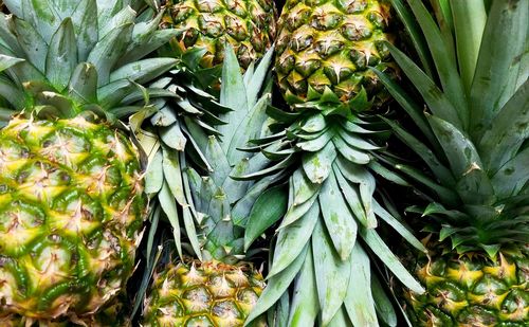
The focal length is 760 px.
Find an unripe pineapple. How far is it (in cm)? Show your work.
Position in the image: (203, 294)
Edges: (146, 304), (263, 286)
Size in the image = sqrt((263 - 146)**2 + (304 - 286)**2) = 118 px
Physical size ~ 11.0 cm
Distance from the camera = focal length * physical size / size in the image = 760 * 11.0 / 118 = 70.8 cm
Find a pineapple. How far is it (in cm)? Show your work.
Position in the image: (208, 206)
Edges: (189, 325), (230, 46)
Size in the image = sqrt((230 - 189)**2 + (325 - 46)**2) = 282 px
Physical size ~ 27.3 cm
Distance from the camera = focal length * physical size / size in the image = 760 * 27.3 / 282 = 73.6 cm
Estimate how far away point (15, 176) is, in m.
0.63
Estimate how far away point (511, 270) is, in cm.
68.8
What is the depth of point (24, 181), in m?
0.63
